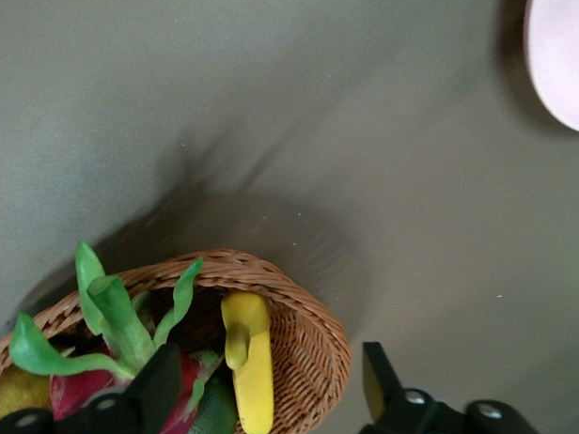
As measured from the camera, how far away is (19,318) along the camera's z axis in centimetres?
18.5

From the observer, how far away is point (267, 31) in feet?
0.778

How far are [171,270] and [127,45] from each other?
0.478 feet

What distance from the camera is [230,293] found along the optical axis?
0.259 meters

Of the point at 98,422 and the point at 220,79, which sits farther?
the point at 220,79

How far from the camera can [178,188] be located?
0.280 metres

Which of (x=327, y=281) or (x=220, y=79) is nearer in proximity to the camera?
(x=220, y=79)

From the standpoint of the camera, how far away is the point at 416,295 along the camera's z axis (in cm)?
36.8

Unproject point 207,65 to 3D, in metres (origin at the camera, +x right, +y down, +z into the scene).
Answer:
(-0.055, -0.101, 0.243)

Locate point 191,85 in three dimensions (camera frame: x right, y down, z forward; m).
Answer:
(-0.066, -0.089, 0.247)

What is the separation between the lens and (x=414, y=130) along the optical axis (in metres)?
0.281

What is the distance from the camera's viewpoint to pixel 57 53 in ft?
0.750

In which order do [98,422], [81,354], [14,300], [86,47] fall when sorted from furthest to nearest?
[14,300] → [81,354] → [86,47] → [98,422]

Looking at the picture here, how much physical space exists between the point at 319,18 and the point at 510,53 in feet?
0.469

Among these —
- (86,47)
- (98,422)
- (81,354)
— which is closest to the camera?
(98,422)

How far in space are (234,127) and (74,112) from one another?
0.107m

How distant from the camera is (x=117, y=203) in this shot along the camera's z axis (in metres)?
0.280

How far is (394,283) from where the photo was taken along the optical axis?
1.167 feet

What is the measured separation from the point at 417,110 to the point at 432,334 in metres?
0.256

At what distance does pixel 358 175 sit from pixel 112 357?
22.0cm

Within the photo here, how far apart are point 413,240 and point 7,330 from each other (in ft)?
1.209

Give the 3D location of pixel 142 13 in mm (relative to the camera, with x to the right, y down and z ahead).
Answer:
(-90, -125, 224)

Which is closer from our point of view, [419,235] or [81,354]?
[81,354]
